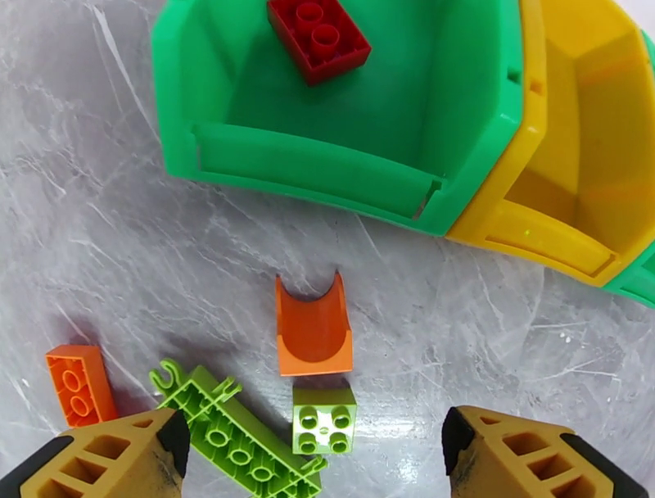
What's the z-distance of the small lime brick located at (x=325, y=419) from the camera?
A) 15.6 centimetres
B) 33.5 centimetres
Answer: A
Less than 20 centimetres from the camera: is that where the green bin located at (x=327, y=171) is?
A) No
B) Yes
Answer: B
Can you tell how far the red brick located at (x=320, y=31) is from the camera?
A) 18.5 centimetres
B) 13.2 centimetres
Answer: B
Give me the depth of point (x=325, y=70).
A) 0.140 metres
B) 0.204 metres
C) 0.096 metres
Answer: A
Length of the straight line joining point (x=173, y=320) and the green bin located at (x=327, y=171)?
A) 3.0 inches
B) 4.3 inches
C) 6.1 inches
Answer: B
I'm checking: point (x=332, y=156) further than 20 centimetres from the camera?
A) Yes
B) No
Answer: B
